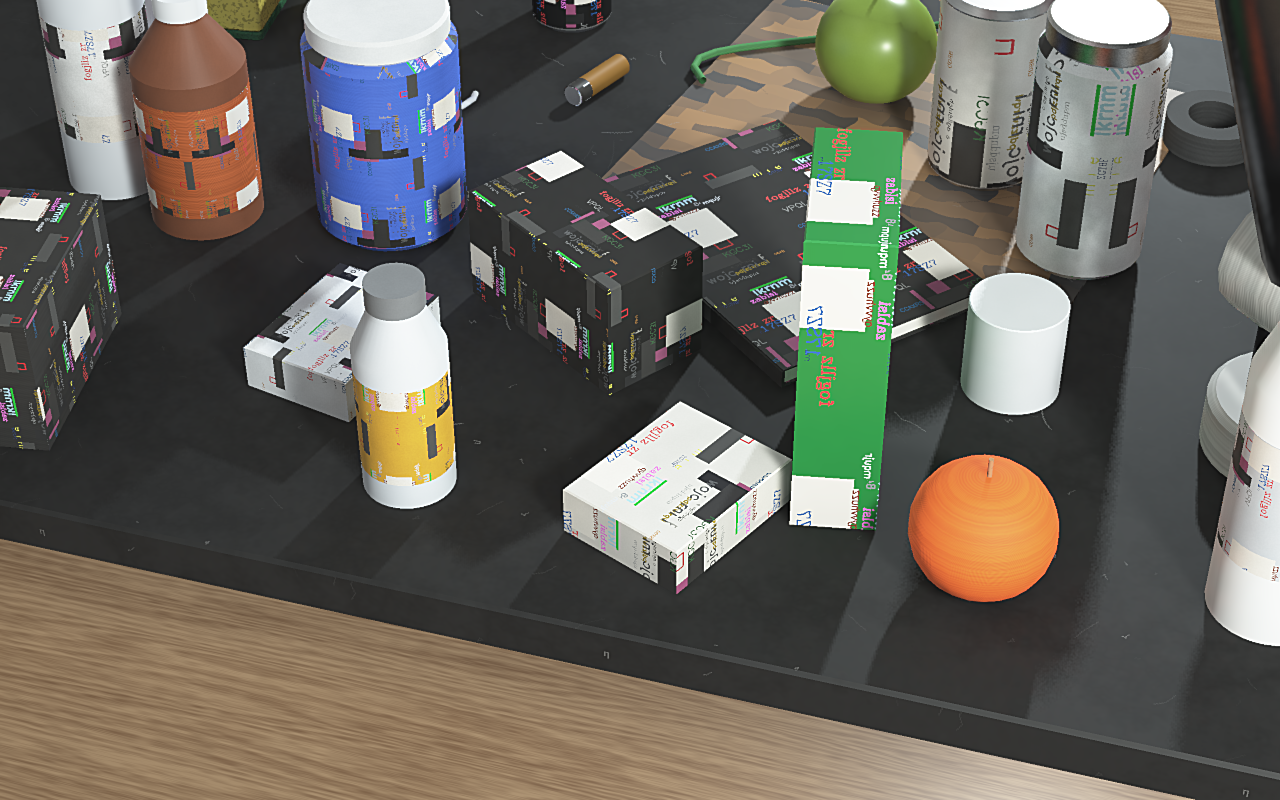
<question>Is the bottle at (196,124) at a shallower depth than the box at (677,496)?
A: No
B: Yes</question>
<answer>A</answer>
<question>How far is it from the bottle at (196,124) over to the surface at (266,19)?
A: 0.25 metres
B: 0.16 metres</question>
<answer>A</answer>
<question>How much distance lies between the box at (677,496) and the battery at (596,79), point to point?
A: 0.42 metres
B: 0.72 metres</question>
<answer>A</answer>
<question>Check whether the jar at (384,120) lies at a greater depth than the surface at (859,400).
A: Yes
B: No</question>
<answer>A</answer>
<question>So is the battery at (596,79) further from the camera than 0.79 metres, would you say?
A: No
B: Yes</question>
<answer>B</answer>
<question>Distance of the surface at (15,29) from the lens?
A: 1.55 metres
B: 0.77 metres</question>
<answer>A</answer>
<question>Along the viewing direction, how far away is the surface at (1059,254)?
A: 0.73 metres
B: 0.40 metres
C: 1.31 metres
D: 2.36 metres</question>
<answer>C</answer>
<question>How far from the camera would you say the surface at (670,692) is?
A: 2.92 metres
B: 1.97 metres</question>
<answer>B</answer>
